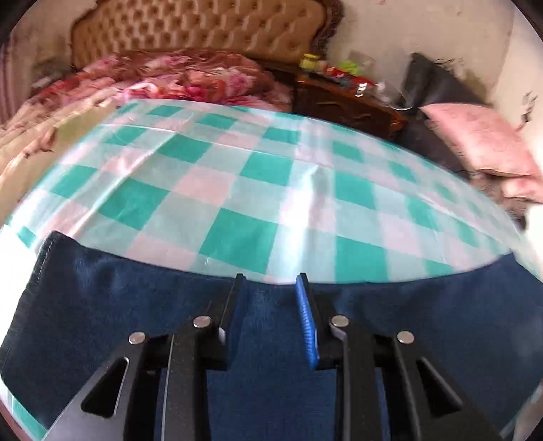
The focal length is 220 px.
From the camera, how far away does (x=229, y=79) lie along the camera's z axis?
65.2cm

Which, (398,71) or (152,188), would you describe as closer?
(152,188)

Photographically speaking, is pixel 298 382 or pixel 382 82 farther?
pixel 382 82

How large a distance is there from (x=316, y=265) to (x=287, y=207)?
67mm

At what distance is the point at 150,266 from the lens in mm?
137

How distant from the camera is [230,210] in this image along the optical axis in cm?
19.7

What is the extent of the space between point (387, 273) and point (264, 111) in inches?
14.42

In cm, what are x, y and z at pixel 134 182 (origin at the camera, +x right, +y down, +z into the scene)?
(-14.3, -4.1, 19.5)

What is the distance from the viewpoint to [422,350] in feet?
0.176

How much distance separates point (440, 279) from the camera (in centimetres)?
16.8

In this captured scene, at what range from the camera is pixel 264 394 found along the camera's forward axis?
98mm

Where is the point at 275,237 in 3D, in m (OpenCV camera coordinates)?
(0.004, 0.014, 0.184)

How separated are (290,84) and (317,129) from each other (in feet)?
2.891

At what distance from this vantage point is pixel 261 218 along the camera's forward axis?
0.197 meters

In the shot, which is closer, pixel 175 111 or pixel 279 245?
pixel 279 245

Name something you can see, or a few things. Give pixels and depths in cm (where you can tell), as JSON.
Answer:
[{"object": "jeans", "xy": [43, 256]}, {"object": "teal-and-white checked cloth", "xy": [238, 192], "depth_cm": 21.6}]

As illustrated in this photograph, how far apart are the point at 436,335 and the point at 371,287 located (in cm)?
8.0

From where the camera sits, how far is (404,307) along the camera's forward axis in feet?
0.475
